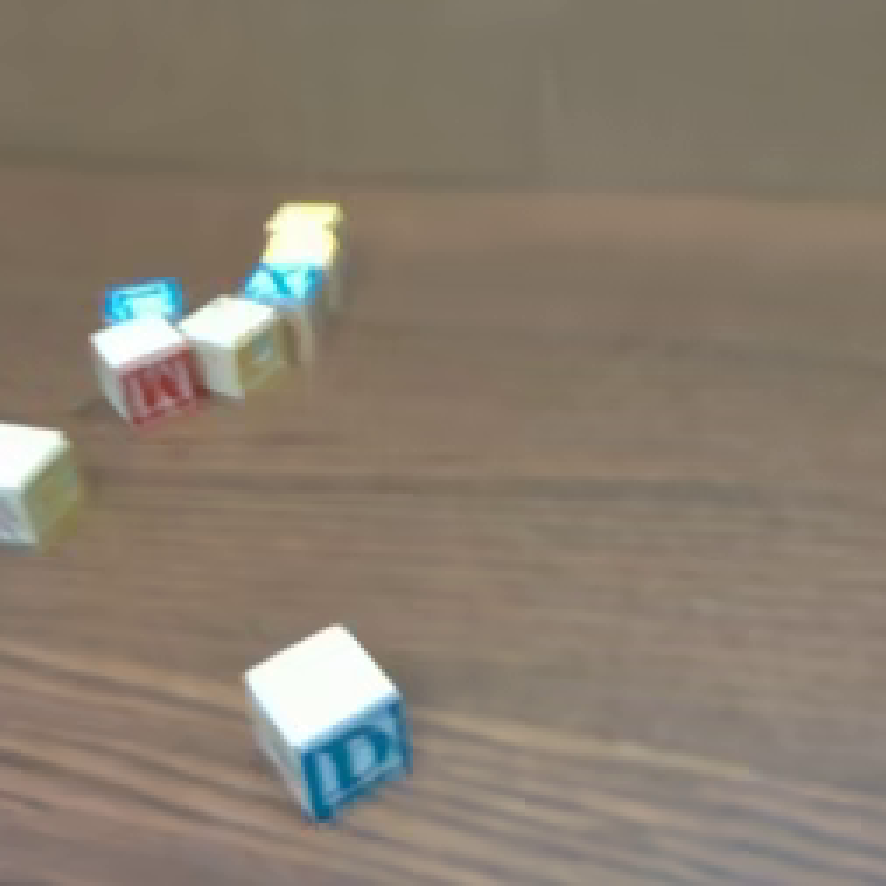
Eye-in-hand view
camera to the small cube at (x=327, y=698) distance pls
Roughly is fine.
About 290 mm.
Give me the width of the yellow-faced cube at (x=232, y=330), please. Roughly is fine.
Looks like 35 mm.
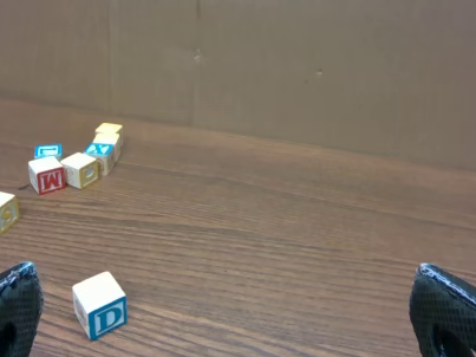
camera to the small cube at (x=99, y=298) distance pls
Roughly is fine.
About 276 mm.
